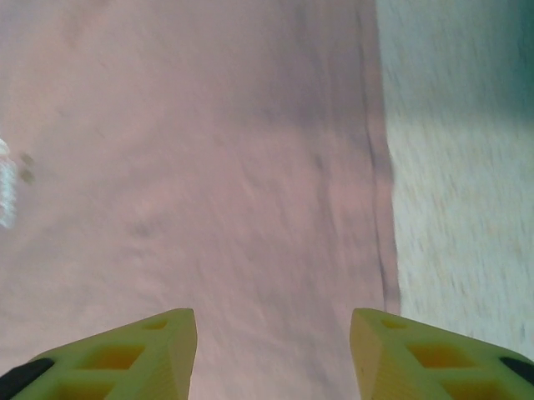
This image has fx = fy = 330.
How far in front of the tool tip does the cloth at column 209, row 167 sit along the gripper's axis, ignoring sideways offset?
approx. 16.6 centimetres
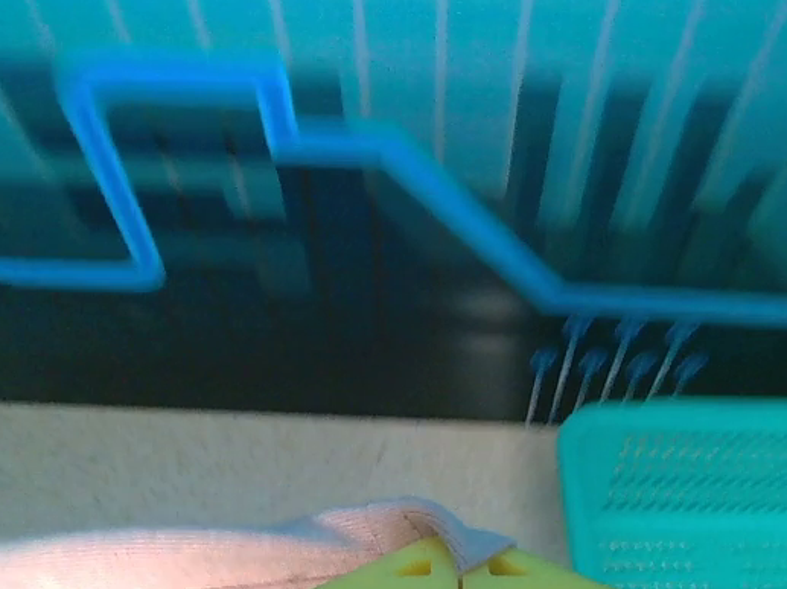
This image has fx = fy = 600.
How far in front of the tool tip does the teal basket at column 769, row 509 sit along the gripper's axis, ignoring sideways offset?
approx. 27.8 centimetres
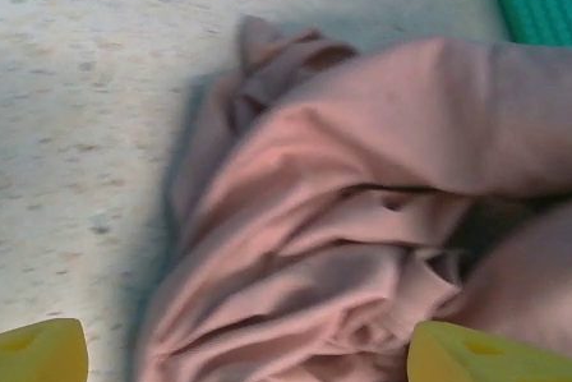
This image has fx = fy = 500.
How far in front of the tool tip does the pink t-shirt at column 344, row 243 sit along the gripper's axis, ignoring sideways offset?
approx. 10.3 centimetres
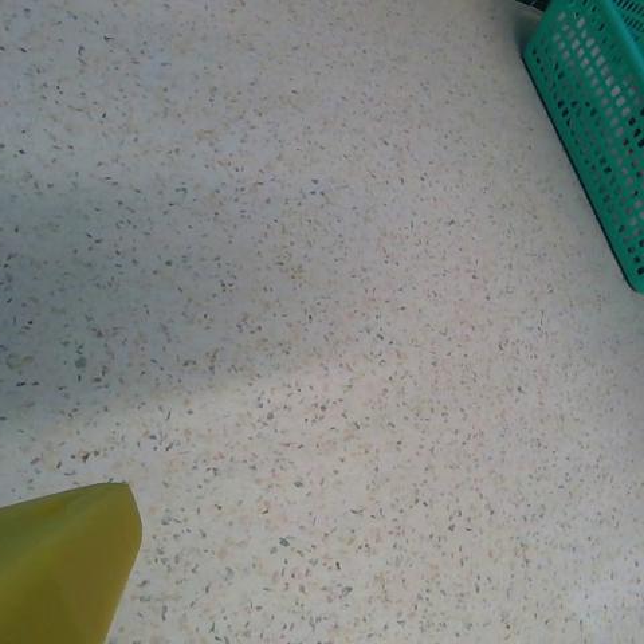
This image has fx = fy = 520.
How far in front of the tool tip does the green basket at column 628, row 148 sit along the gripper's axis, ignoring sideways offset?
approx. 40.2 centimetres
